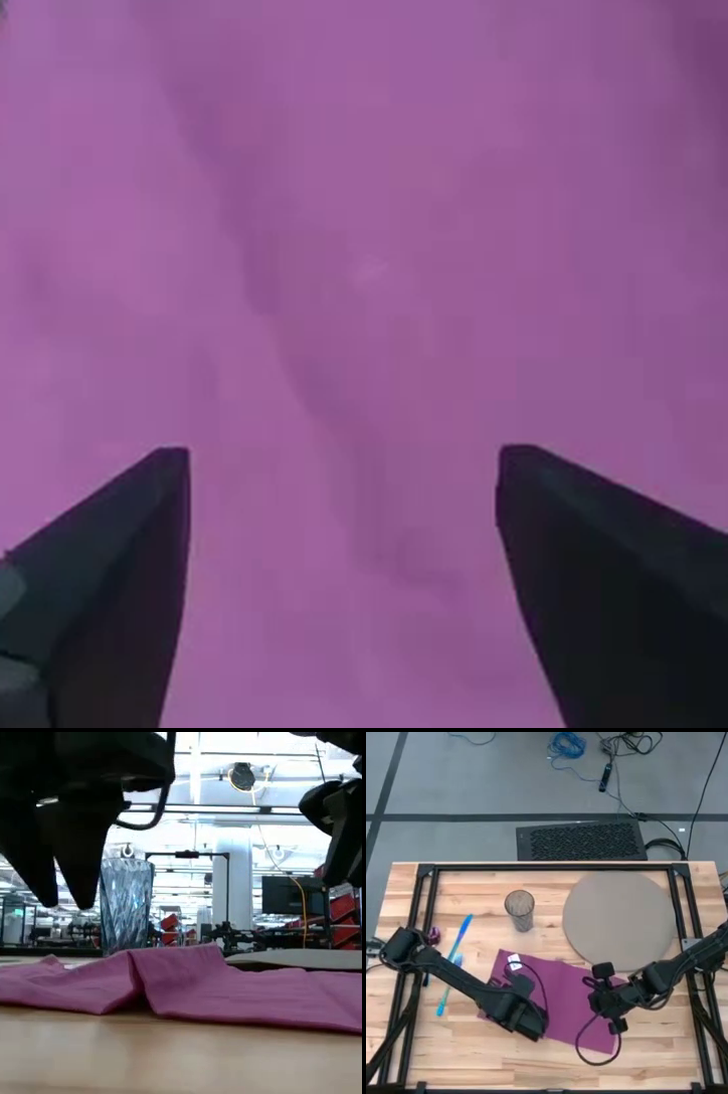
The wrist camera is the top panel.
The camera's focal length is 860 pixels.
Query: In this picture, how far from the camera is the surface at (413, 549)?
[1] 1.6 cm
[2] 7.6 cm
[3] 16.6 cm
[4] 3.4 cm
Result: [3]
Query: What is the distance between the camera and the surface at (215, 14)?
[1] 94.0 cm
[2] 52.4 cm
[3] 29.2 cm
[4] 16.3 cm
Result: [4]
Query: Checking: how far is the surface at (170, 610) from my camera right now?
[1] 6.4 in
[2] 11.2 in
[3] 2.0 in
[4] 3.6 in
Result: [4]
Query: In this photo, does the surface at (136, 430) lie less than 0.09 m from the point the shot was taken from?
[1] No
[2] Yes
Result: [1]
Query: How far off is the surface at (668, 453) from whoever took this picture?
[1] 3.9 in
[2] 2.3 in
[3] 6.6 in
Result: [3]
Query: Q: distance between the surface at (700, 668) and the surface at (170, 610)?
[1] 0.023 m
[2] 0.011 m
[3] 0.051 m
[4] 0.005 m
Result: [3]
